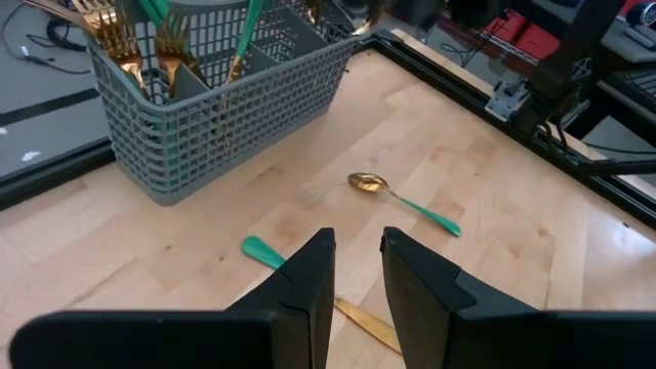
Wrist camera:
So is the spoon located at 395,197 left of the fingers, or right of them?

Pretty sure it's right.

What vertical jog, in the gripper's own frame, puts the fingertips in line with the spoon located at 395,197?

Shift 111 mm down.

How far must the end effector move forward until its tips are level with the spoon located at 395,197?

Around 325 mm to go.

